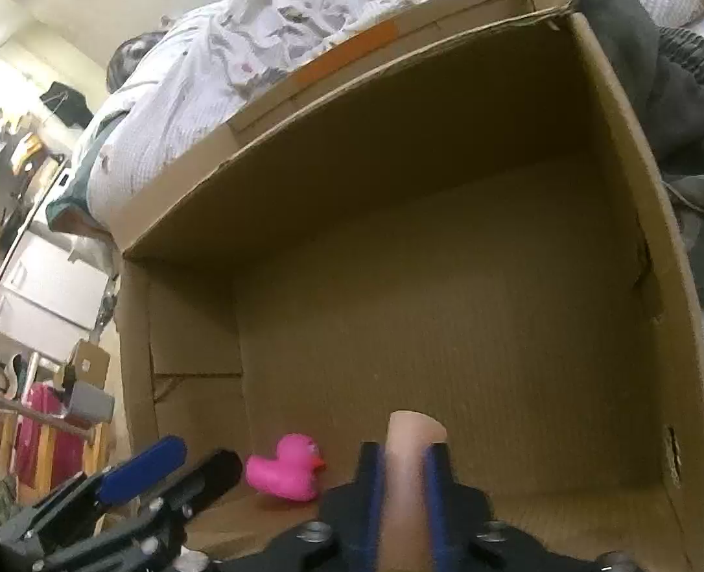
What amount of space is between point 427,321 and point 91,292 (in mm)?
2916

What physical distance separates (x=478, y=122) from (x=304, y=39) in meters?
0.66

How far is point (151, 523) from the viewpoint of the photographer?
113mm

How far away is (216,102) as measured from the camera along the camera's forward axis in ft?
1.72

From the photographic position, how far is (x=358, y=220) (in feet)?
0.84

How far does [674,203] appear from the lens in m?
0.14

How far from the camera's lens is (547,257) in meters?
0.18

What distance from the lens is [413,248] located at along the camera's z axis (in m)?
0.23

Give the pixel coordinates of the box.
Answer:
[684, 293]

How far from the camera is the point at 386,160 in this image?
0.19 m

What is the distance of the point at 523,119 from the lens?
158 mm

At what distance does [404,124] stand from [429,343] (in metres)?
0.12

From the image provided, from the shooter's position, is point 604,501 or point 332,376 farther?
point 332,376

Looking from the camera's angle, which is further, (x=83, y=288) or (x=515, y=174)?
(x=83, y=288)

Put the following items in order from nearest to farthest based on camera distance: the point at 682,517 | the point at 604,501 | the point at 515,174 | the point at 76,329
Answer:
the point at 682,517, the point at 604,501, the point at 515,174, the point at 76,329

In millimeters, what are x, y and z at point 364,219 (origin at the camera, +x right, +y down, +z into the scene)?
(7, -43, 254)

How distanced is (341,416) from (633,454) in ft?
0.56

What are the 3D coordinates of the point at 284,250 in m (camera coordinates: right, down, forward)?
(-0.049, -0.027, 0.289)
